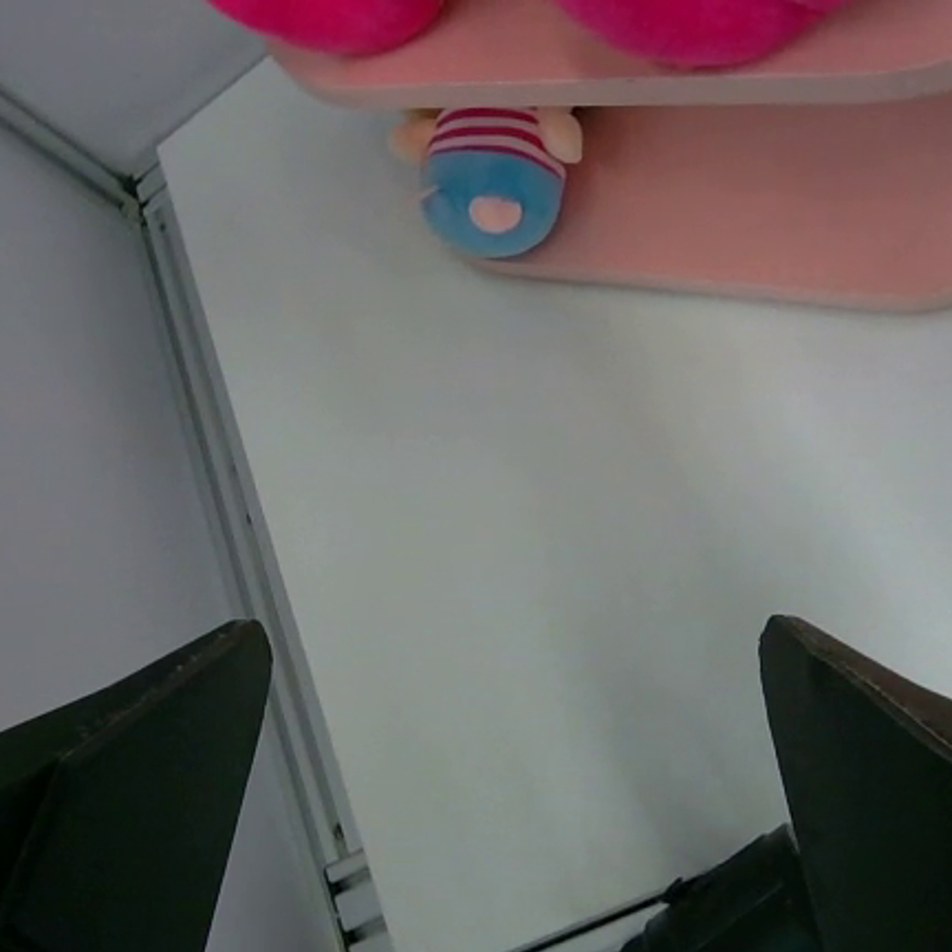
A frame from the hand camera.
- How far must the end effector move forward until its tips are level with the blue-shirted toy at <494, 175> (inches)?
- around 15 inches
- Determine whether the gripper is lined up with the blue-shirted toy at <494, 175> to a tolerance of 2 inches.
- no
